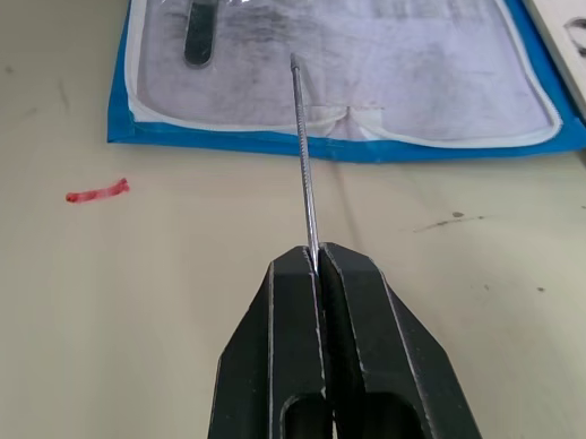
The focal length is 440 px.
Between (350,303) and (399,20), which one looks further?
(399,20)

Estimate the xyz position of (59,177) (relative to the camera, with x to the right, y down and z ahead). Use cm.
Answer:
(-8.7, -1.6, 16.1)

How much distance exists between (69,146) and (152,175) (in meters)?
0.034

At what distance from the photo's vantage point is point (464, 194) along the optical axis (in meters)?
0.195

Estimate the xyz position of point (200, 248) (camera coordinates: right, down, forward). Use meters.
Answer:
(-0.034, 0.011, 0.161)

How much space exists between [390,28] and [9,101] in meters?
0.172

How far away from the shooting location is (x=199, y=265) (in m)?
0.158

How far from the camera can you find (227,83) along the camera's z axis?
183 millimetres

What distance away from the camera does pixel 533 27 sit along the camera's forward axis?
9.61 inches

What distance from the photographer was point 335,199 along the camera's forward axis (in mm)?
179

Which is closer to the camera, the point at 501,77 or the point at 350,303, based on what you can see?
the point at 350,303

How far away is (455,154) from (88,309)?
156 mm

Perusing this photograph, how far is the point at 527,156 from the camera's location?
0.699 ft

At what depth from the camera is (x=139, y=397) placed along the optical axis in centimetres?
13.6

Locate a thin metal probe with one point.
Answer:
[302, 143]

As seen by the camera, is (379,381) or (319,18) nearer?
(379,381)

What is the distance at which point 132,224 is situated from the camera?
15.9 centimetres
